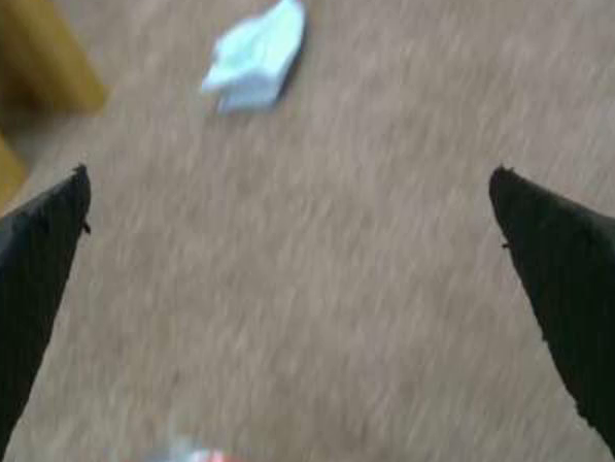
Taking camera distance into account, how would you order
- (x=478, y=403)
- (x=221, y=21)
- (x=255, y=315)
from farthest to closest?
(x=221, y=21) > (x=255, y=315) > (x=478, y=403)

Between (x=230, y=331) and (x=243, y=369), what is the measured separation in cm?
2.9

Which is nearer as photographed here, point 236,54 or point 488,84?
point 488,84

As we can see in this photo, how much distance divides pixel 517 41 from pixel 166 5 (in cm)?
55.6

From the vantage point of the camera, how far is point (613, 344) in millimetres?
94

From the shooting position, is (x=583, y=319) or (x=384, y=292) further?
(x=384, y=292)

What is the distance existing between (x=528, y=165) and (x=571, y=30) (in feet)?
0.306

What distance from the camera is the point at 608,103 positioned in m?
0.299

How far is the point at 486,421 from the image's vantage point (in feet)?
0.786

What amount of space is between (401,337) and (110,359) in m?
0.226

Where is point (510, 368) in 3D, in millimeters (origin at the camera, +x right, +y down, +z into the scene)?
(93, 47, 247)

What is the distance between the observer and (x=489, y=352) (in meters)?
0.255

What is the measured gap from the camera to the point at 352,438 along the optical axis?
0.263 meters

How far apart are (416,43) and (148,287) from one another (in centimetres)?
26.3

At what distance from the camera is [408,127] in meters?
0.363

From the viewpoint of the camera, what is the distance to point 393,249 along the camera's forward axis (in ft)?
1.029

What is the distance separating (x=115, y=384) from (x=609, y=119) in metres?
0.341

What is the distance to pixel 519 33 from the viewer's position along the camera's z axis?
0.362 meters

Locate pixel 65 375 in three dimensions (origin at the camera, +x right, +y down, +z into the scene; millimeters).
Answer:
(-197, 88, 391)

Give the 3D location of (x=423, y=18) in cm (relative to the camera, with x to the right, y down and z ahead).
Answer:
(9.6, -13.4, 42.3)

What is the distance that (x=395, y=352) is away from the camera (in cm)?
27.7

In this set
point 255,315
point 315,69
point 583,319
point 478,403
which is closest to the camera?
point 583,319

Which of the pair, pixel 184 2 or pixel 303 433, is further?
pixel 184 2
